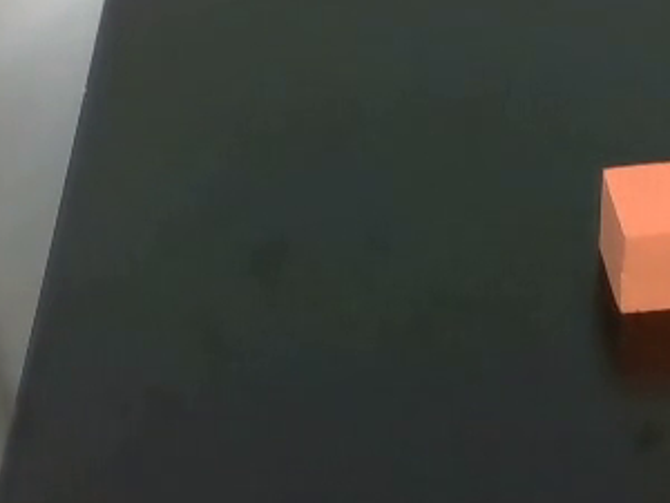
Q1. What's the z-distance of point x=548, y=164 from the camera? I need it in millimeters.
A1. Looks like 548 millimeters.

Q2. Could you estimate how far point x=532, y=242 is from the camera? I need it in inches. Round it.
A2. Approximately 20 inches.

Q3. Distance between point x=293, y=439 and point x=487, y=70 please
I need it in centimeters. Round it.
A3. Roughly 23 centimeters in a straight line.

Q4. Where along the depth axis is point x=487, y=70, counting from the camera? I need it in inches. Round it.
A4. It's about 24 inches away.

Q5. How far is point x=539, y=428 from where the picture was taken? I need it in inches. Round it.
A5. I'd say 17 inches.

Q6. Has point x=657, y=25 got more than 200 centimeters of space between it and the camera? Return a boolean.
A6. false

